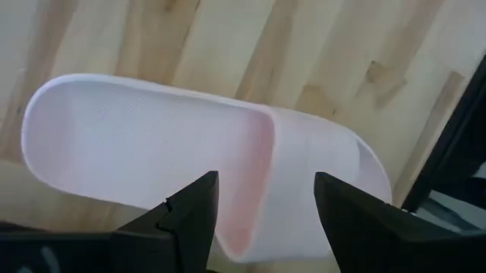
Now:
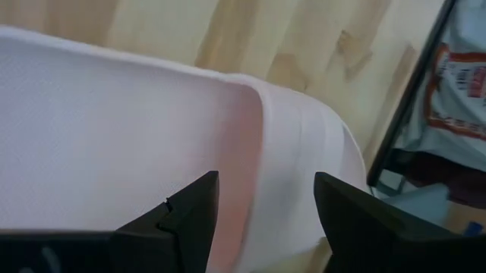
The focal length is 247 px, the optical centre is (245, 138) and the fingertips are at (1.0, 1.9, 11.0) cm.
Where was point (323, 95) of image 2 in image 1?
[352, 119]
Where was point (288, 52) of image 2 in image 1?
[316, 84]
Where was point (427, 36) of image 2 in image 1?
[477, 62]
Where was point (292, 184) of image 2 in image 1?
[301, 190]
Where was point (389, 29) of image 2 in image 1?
[427, 57]
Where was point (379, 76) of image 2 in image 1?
[416, 102]
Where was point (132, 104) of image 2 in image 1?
[185, 125]
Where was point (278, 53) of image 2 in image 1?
[306, 85]
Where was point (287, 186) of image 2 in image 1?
[296, 191]
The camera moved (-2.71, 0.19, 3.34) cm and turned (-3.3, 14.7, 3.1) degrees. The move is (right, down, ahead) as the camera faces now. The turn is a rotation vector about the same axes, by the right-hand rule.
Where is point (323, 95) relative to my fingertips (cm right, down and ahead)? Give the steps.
Match in image 1: (352, 119)
Lens distortion: small
Corrected for the turn = (352, 119) rotated by (3.3, -14.7, -3.1) degrees = (282, 103)
Shift in x = 282 − 323 = -41 px
Pixels from centre = 282 − 245 = 37 px
Depth = (focal length × move right − pixels from centre × move ahead) / shift = (247 × (-2.71) − 37 × 3.34) / (-41) = (-669.37 − 123.58) / (-41) = -792.95 / (-41) = 19.3 cm
Right of the camera = (x − centre x) × depth / focal length = (323 − 245) × 19.3 / 247 = 6.1 cm
Down from the camera = (y − centre y) × depth / focal length = (95 − 138) × 19.3 / 247 = -3.4 cm
From the fingertips = (right, down, depth) − fingertips = (6.1, -3.4, 19.3) − (1.0, 1.9, 11.0) = (5.1, -5.3, 8.3) cm
Between the fingers? no
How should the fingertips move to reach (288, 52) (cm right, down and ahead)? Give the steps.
Match in image 1: (316, 84)
Lens distortion: small
Corrected for the turn = (316, 84) rotated by (3.3, -14.7, -3.1) degrees = (248, 69)
Shift in x = 248 − 288 = -40 px
Pixels from centre = 248 − 245 = 3 px
Depth = (focal length × move right − pixels from centre × move ahead) / shift = (247 × (-2.71) − 3 × 3.34) / (-40) = (-669.37 − 10.02) / (-40) = -679.39 / (-40) = 17.0 cm
Right of the camera = (x − centre x) × depth / focal length = (288 − 245) × 17.0 / 247 = 3.0 cm
Down from the camera = (y − centre y) × depth / focal length = (52 − 138) × 17.0 / 247 = -5.9 cm
From the fingertips = (right, down, depth) − fingertips = (3.0, -5.9, 17.0) − (1.0, 1.9, 11.0) = (2.0, -7.8, 6.0) cm
Between the fingers? no
